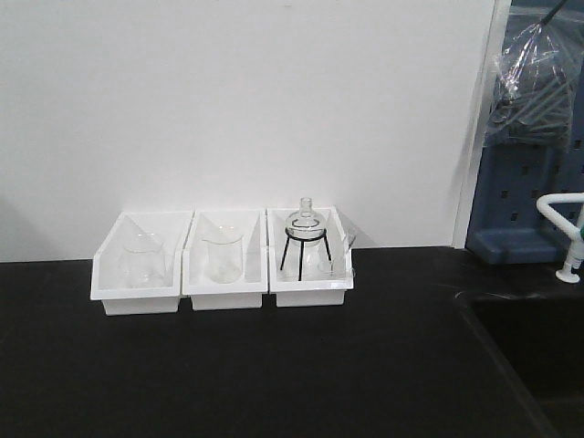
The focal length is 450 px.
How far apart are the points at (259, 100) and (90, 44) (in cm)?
33.3
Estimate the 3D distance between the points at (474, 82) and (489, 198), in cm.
25.7
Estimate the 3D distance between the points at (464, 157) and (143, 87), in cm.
69.6
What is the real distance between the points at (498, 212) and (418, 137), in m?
0.265
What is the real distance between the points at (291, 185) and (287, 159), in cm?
6.2
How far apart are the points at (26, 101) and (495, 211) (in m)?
1.018
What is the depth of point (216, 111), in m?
0.914
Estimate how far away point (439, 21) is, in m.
0.879
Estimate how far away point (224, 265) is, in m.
0.969
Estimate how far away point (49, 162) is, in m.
0.932
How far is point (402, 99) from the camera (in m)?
0.932
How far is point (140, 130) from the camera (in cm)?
92.2
